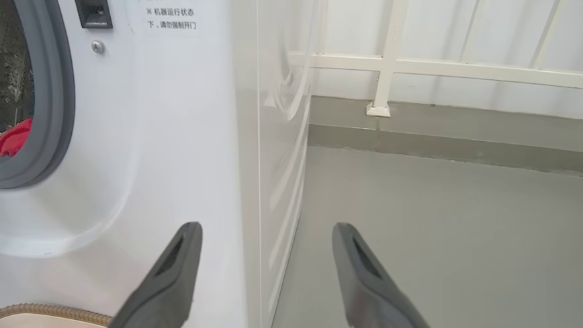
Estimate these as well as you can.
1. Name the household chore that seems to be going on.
Probably doing laundry.
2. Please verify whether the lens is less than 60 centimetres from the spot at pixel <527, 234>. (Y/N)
N
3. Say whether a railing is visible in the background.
Yes, a white railing.
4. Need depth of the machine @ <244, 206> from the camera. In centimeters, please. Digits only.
25.6
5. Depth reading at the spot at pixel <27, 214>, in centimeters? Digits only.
32.8
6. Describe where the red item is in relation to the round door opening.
The red item is inside the round opening, seen at the left edge of the photo.
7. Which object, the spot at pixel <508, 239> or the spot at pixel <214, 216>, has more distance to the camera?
spot at pixel <508, 239>
